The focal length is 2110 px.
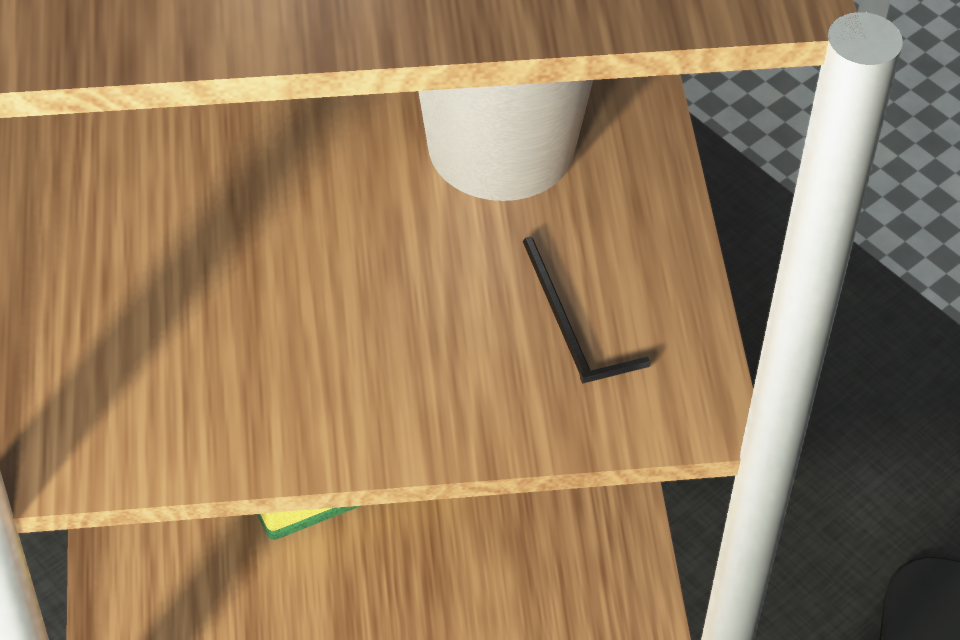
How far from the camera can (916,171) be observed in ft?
7.87

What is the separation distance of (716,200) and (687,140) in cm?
48.5

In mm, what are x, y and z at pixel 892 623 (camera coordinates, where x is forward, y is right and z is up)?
(1043, 204, -150)

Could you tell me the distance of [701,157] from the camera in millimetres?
1244

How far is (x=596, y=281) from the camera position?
0.70 metres

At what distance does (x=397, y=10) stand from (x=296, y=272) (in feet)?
0.65

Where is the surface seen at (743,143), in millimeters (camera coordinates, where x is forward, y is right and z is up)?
(2421, 303, 203)

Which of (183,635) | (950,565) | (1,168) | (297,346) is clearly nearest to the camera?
(297,346)

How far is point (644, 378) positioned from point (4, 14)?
25.3 cm

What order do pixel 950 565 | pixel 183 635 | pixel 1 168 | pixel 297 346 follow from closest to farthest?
pixel 297 346 < pixel 1 168 < pixel 183 635 < pixel 950 565

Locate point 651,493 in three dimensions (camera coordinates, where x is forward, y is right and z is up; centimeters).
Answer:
(87.0, 7.1, -7.2)

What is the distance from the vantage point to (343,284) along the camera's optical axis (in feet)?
2.30

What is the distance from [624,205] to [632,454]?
4.06 inches

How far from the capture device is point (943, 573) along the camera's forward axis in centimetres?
106.1

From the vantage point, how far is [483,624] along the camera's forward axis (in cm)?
83.1

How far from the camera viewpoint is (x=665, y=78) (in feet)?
2.50

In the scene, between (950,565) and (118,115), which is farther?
(950,565)

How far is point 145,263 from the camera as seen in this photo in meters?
0.70

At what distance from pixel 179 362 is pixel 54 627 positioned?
1.332 feet

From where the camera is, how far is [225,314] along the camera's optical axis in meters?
0.69

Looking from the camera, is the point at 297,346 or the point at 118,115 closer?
the point at 297,346

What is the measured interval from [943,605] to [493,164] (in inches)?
17.91

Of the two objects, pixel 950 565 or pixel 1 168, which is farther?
pixel 950 565
